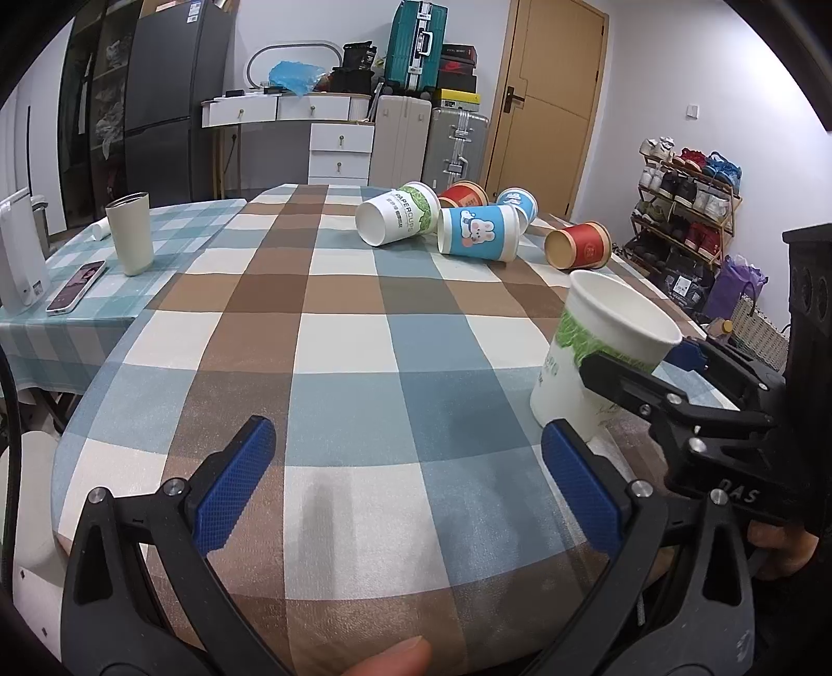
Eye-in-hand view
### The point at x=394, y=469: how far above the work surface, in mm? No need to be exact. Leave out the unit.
0

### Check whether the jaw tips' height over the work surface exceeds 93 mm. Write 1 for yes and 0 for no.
0

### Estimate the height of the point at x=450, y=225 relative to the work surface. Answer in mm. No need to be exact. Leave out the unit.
40

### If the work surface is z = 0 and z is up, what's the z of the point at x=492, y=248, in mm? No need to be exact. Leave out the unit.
24

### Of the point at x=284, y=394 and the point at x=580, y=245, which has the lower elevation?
point at x=284, y=394

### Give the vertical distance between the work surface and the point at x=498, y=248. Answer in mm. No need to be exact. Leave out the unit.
25

